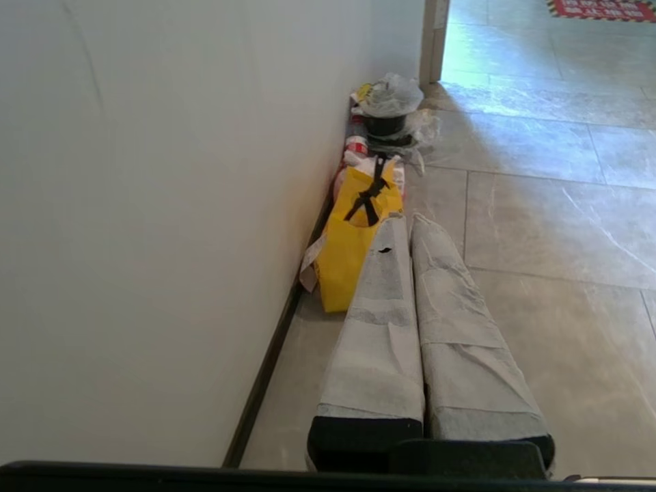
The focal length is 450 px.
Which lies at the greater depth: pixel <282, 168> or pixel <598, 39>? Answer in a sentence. Looking at pixel <282, 168> and pixel <598, 39>, the one further back is pixel <598, 39>.
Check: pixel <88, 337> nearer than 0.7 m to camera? yes
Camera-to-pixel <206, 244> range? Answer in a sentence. The depth of pixel <206, 244> is 0.592 m.
